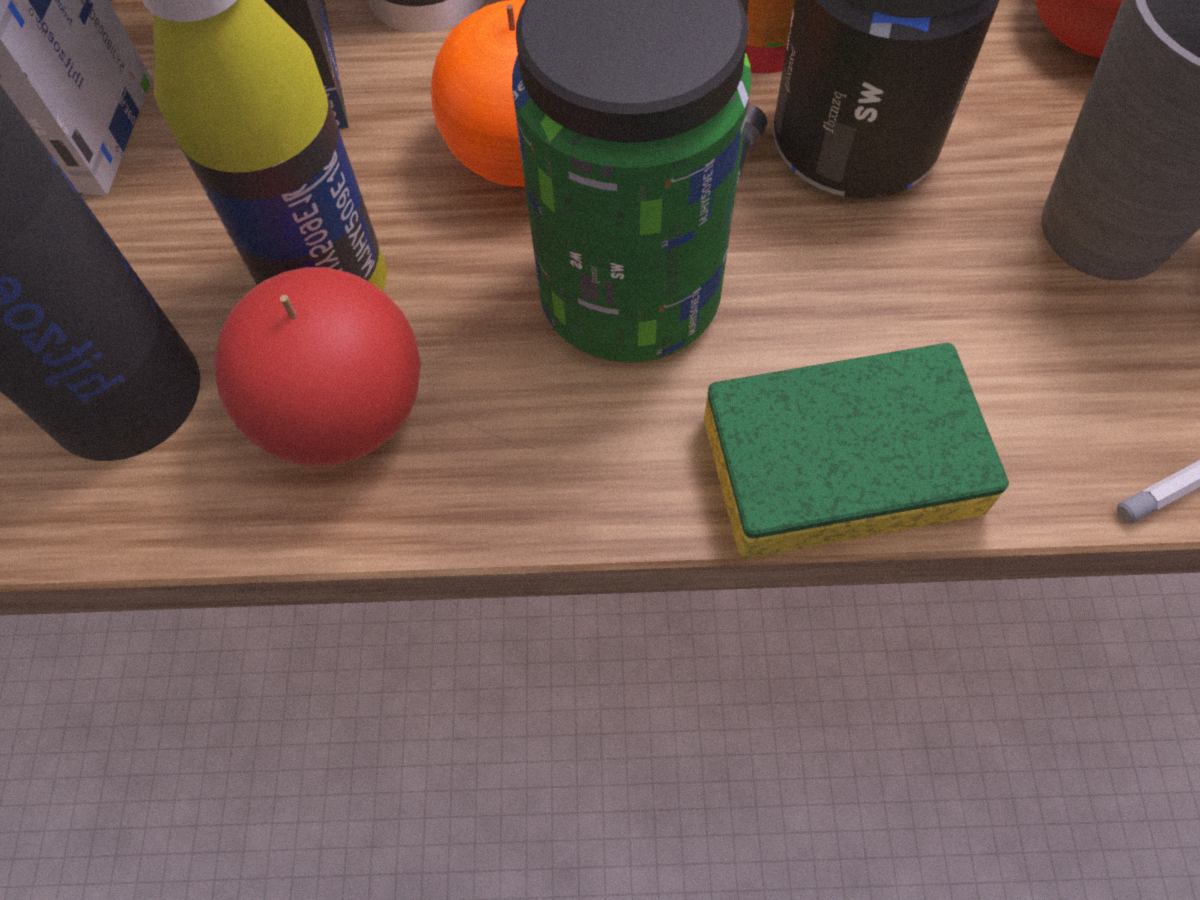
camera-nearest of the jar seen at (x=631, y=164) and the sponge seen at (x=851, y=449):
the jar
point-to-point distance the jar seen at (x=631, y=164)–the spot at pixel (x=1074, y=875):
85.3 cm
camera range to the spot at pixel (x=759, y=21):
43.9 cm
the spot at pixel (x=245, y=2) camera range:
29.5 cm
